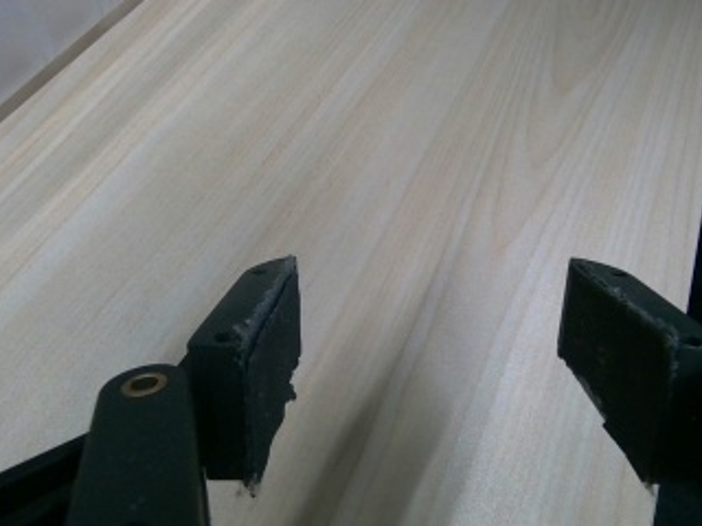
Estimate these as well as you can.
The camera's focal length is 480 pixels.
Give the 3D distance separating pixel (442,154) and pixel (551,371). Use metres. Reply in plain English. Pixel (551,371) lies at a distance from pixel (442,154) of about 0.084 m.
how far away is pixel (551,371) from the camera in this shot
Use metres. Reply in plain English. The depth of pixel (551,371) is 0.144 m.
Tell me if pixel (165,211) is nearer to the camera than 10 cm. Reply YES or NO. NO
